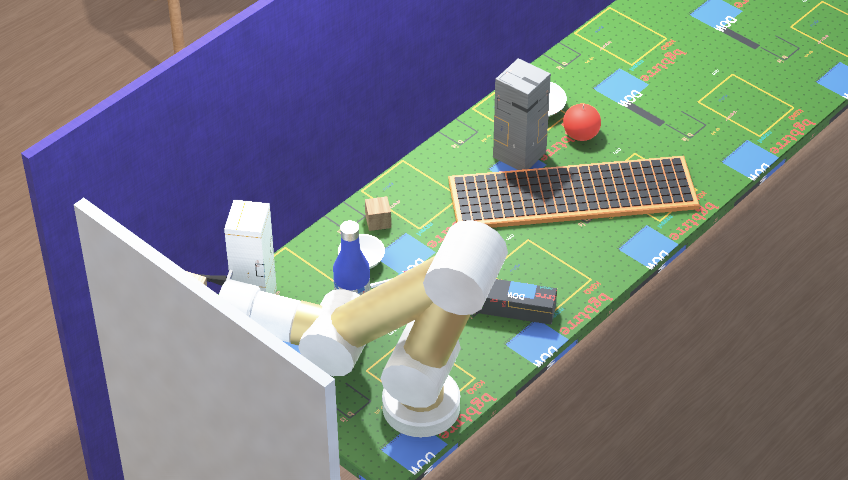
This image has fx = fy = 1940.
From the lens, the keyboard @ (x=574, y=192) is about 3.47 metres away.
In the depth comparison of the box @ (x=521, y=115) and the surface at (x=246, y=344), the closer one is the surface at (x=246, y=344).
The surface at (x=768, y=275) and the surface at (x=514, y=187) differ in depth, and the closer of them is the surface at (x=514, y=187).
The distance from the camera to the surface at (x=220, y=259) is 3.85 metres.
